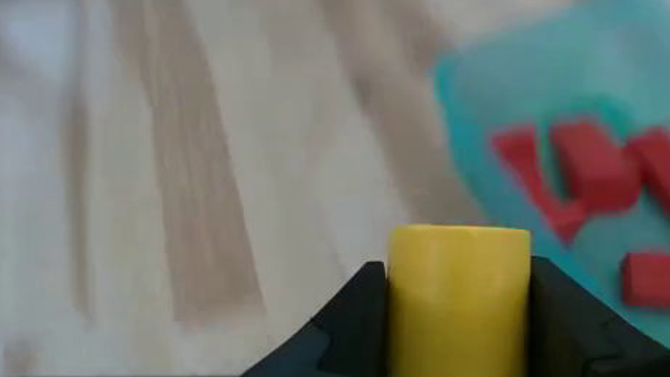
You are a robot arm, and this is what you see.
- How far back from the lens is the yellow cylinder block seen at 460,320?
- That's 79 mm.
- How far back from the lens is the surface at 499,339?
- That's 80 mm.
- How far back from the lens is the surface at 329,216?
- That's 267 mm.
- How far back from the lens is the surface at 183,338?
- That's 247 mm.
